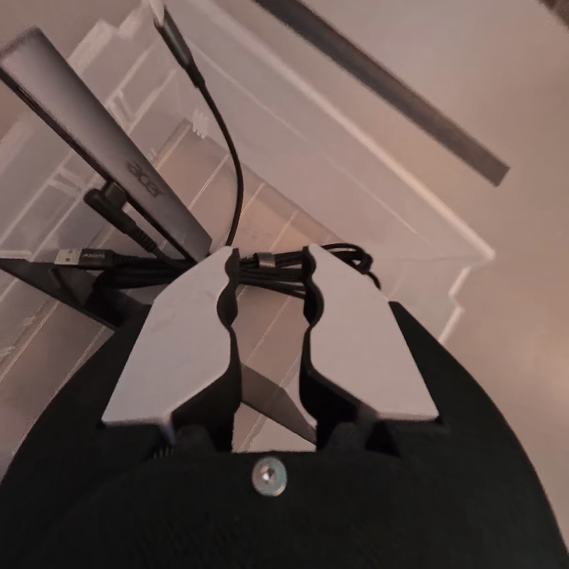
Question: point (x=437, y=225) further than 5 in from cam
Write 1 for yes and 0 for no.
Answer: 1

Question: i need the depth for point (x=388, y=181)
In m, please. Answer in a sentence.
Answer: Seen from the camera, point (x=388, y=181) lies at a depth of 0.156 m.

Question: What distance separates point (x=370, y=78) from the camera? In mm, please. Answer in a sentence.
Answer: Seen from the camera, point (x=370, y=78) lies at a depth of 249 mm.

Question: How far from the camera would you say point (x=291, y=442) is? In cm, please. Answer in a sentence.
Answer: From the lens, point (x=291, y=442) is about 25.6 cm away.

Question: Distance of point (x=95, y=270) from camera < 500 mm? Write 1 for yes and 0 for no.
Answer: 1

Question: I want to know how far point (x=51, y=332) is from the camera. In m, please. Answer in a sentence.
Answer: The estimated depth of point (x=51, y=332) from the camera is 0.203 m.

